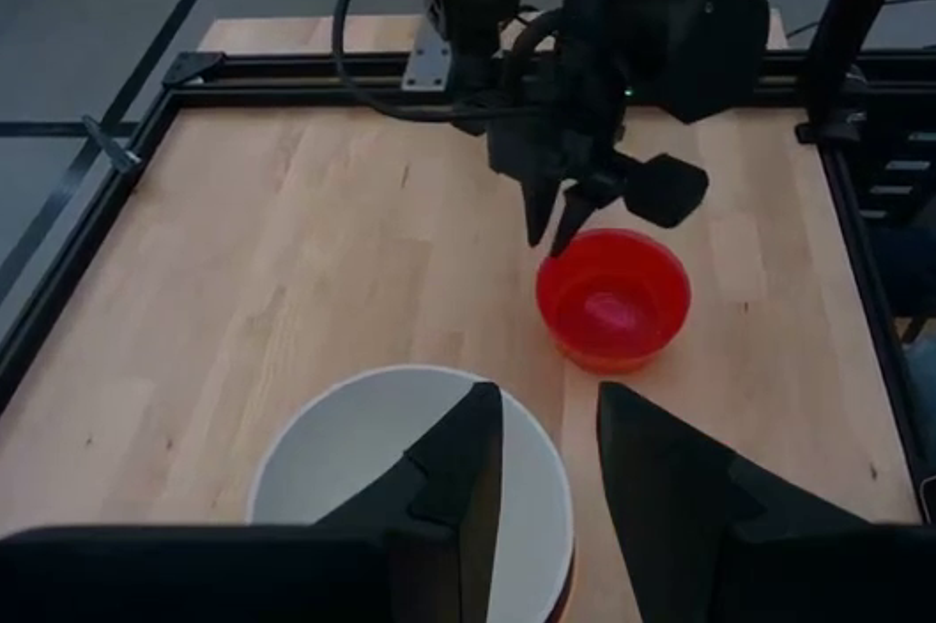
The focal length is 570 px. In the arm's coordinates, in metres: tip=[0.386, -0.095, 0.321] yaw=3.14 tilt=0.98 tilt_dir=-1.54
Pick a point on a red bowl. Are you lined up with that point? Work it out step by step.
Red bowl: pixel (614, 289)
Where the gripper would land if lowered vertically: (545, 591)
Offset right in the image ≈ 0.070 m
Offset up in the image ≈ 0.250 m
Image right, in the arm's axes = (cos(yaw), sin(yaw)) = (cos(3.14), sin(3.14)) = (-1.000, 0.002)
Image up, in the arm's axes = (-sin(yaw), cos(yaw)) = (-0.002, -1.000)
Move = offset right × image right + offset up × image up = 0.070 × (-1.000, 0.002) + 0.250 × (-0.002, -1.000) = (-0.071, -0.250) m
Target = tip + move = (0.386, -0.095) + (-0.071, -0.250) = (0.315, -0.345) m
Length of the move = √((-0.071)² + (-0.250)²) = 0.260 m
Lined up (within 0.02 m)? 0.260 ≥ 0.02, so no
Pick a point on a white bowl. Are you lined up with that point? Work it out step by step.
White bowl: pixel (344, 441)
Where the gripper would land if lowered vertically: (545, 591)
Offset right in the image ≈ -0.105 m
Offset up in the image ≈ 0.076 m
Image right, in the arm's axes = (cos(yaw), sin(yaw)) = (cos(3.14), sin(3.14)) = (-1.000, 0.002)
Image up, in the arm's axes = (-sin(yaw), cos(yaw)) = (-0.002, -1.000)
Move = offset right × image right + offset up × image up = -0.105 × (-1.000, 0.002) + 0.076 × (-0.002, -1.000) = (0.105, -0.076) m
Target = tip + move = (0.386, -0.095) + (0.105, -0.076) = (0.491, -0.171) m
Length of the move = √(0.105² + (-0.076)²) = 0.130 m
Lined up (within 0.02 m)? 0.130 ≥ 0.02, so no
